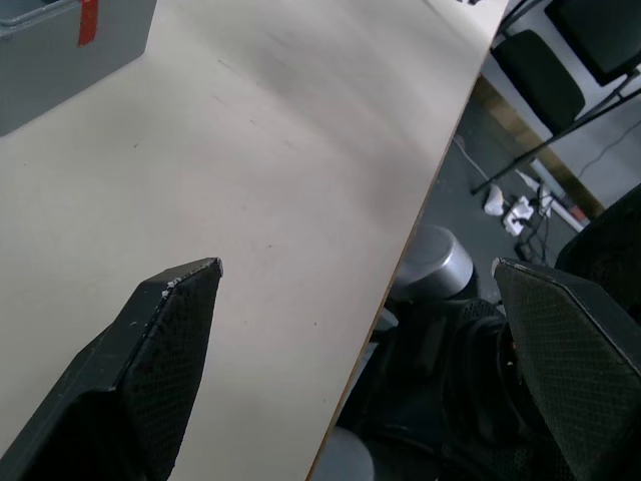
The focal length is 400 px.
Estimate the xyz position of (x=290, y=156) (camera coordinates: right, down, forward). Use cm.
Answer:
(-1.6, -4.3, 21.2)

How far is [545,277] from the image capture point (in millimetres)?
82

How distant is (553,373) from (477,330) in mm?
261

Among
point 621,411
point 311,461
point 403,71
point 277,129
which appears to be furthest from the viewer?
point 403,71

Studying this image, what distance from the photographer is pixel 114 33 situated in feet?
0.512

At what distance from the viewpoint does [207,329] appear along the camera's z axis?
0.297 ft

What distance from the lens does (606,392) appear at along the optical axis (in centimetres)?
6.3

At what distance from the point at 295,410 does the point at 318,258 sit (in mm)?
70

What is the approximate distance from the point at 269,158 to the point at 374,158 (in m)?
0.079

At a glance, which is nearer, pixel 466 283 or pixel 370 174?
pixel 370 174

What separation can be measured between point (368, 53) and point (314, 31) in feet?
0.162

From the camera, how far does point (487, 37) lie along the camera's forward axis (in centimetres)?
46.3

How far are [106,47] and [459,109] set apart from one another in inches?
11.25

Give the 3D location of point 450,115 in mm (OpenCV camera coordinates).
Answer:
(110, -104, 337)

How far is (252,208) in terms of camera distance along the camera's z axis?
7.13 inches

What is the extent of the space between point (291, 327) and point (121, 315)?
0.340 feet

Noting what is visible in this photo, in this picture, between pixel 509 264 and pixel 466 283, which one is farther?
pixel 466 283

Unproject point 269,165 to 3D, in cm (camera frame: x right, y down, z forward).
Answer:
(-2.6, -3.6, 20.0)

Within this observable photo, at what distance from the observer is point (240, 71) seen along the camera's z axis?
0.727 ft

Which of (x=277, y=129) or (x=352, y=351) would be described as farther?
(x=277, y=129)

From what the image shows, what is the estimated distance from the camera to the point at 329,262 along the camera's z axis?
7.59 inches

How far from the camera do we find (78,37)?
0.146m

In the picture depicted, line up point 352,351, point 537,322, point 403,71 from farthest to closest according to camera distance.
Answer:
point 403,71
point 352,351
point 537,322
